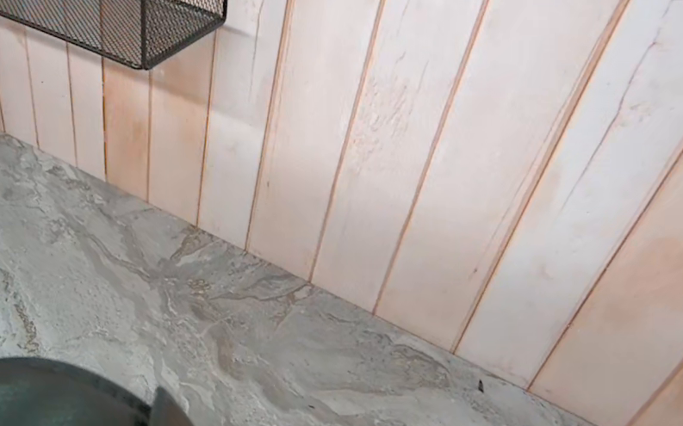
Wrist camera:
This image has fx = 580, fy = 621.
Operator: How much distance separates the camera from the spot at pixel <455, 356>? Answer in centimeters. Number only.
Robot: 59.2
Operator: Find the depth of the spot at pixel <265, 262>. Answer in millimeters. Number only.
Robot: 636
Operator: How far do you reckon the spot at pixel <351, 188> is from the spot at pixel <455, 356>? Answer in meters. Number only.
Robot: 0.177
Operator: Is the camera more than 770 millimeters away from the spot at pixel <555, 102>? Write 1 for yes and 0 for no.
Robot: 0
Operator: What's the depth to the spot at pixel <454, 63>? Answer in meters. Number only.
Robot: 0.482
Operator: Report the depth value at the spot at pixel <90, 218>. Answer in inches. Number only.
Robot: 24.8
